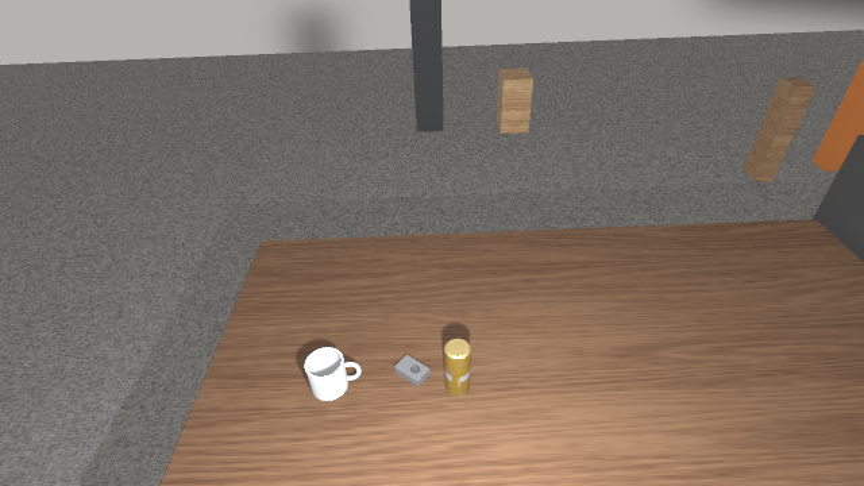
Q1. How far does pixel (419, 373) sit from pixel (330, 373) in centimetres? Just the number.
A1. 20.1

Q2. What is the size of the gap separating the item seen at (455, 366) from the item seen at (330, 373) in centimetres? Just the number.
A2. 18.1

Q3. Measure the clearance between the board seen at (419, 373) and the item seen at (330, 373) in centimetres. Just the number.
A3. 7.5

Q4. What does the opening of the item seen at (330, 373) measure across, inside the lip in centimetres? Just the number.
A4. 7.2

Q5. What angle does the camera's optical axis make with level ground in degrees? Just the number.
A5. 38

